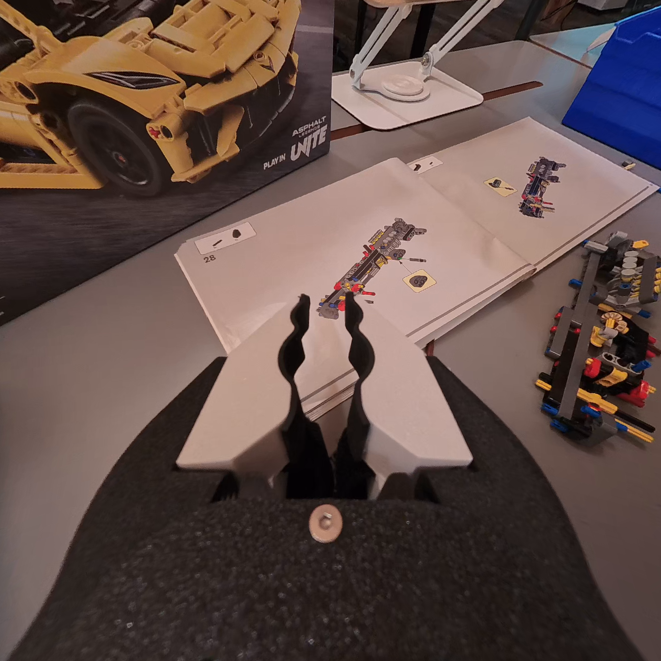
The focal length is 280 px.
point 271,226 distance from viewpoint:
27 cm
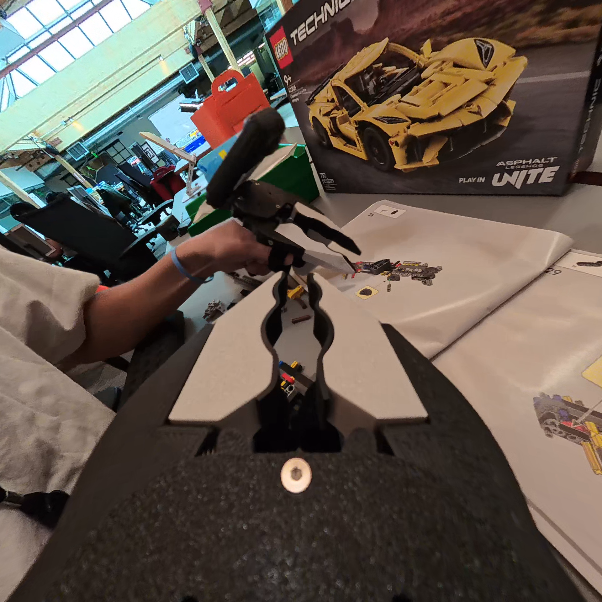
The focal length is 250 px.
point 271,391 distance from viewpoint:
7 cm
